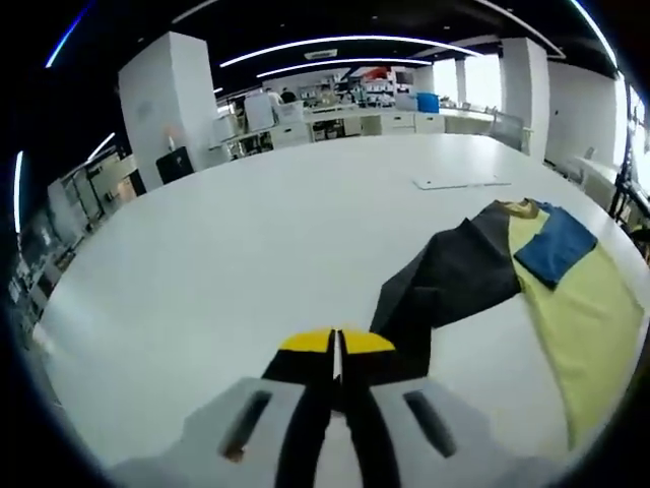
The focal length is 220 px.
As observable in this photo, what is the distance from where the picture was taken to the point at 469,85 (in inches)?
140.97

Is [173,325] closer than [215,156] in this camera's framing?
Yes

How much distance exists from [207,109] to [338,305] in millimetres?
3360

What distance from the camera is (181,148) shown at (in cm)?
183.2

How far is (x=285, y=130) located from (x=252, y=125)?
41.4 centimetres

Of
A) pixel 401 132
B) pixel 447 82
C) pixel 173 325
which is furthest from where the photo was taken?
pixel 447 82

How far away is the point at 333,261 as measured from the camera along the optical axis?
0.910 ft

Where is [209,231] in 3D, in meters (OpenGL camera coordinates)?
(-0.256, 0.017, -0.389)

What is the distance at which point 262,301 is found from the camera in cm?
23.6

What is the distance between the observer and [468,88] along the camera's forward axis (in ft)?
12.024

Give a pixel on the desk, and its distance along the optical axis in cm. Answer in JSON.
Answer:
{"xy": [255, 253], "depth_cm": 31.0}

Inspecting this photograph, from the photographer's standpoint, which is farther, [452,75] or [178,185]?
[452,75]

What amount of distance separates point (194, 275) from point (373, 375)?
0.323m

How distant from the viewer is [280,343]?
190 millimetres

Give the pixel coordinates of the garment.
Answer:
(570, 296)

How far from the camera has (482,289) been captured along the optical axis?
197mm

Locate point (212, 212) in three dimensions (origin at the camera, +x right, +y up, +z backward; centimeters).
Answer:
(-29.3, 6.4, -45.7)

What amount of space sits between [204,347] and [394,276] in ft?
0.765

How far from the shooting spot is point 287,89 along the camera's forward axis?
4963mm
